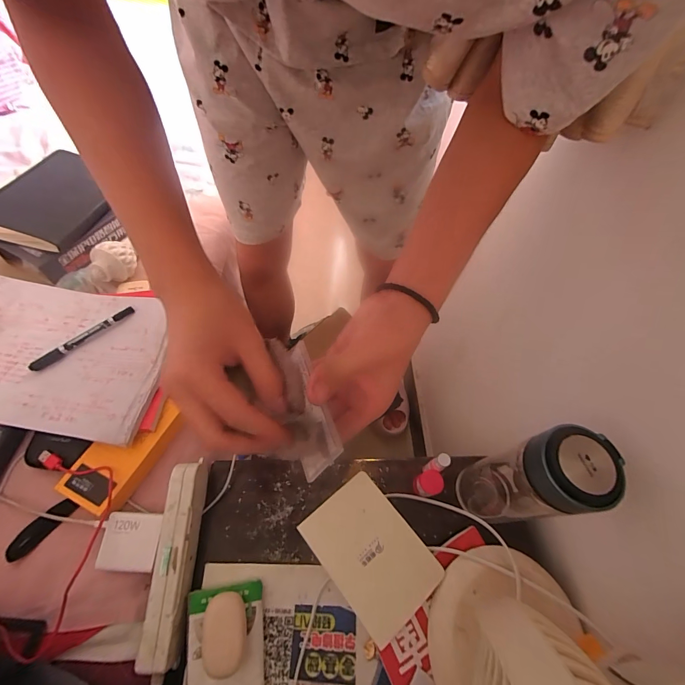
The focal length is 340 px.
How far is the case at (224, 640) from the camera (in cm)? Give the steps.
Edge pixels: (224, 592), (224, 678)
Real span ≈ 8.7 cm
Span in the image = 678 - 592 = 86 px
Distance = focal length · real span / span in the image = 340 · 8.7 / 86 = 34.4 cm
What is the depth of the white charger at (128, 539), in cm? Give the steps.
Edge pixels: (95, 568), (162, 515)
Real span ≈ 9.6 cm
Span in the image = √((162 - 95)² + (568 - 515)²) = 85 px
Distance = focal length · real span / span in the image = 340 · 9.6 / 85 = 38.4 cm
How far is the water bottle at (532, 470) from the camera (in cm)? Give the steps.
Edge pixels: (455, 483), (625, 465)
Real span ≈ 19.2 cm
Span in the image = √((625 - 455)² + (483 - 465)²) = 171 px
Distance = focal length · real span / span in the image = 340 · 19.2 / 171 = 38.2 cm
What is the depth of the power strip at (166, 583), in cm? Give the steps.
Edge pixels: (195, 462), (154, 682)
Real span ≈ 24.5 cm
Span in the image = √((195 - 154)² + (682 - 462)²) = 224 px
Distance = focal length · real span / span in the image = 340 · 24.5 / 224 = 37.2 cm
